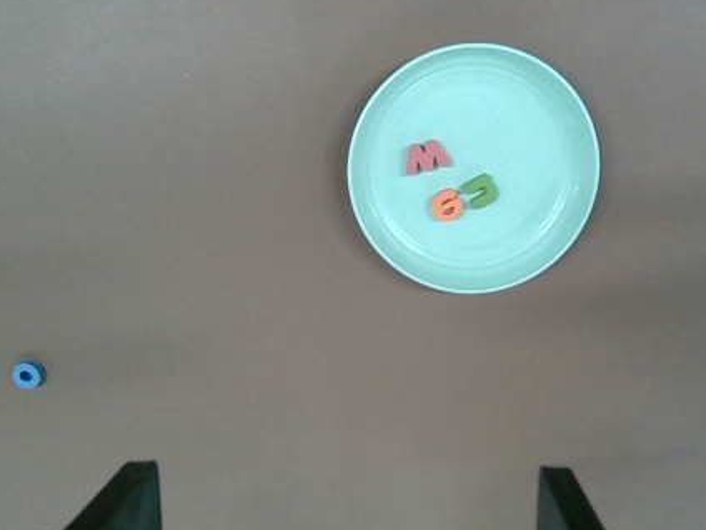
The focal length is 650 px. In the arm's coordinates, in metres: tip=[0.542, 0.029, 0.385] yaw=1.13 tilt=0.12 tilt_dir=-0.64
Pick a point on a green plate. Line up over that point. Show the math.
Green plate: at (527, 110)
Spot straight below the gripper: (389, 212)
Error right in the picture ≈ 0.110 m
Error up in the picture ≈ 0.081 m
Picture right, in the arm's axes = (cos(yaw), sin(yaw)) = (cos(1.13), sin(1.13)) = (0.427, 0.904)
Picture up, in the arm's axes = (-sin(yaw), cos(yaw)) = (-0.904, 0.427)
Move = error right × picture right + error up × picture up = 0.110 × (0.427, 0.904) + 0.081 × (-0.904, 0.427) = (-0.026, 0.134) m
Goal = tip + move = (0.542, 0.029) + (-0.026, 0.134) = (0.516, 0.163) m
Distance to move = √((-0.026)² + 0.134²) = 0.136 m
Lined up to begin with (within 0.02 m)? 0.136 ≥ 0.02, so no
